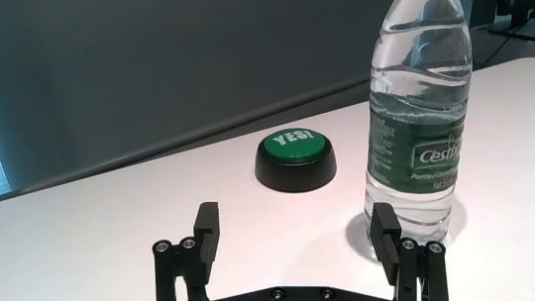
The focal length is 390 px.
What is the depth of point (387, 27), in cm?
24.3
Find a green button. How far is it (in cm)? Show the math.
Location: (292, 146)
Endpoints: (265, 146), (324, 146)
Size in the image = 324 − 265 = 59 px
Physical size ≈ 6.1 cm
Depth = focal length × physical size ÷ size in the image = 390 × 6.1 ÷ 59 = 40.3 cm
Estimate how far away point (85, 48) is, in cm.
75.9
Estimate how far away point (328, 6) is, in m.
1.00
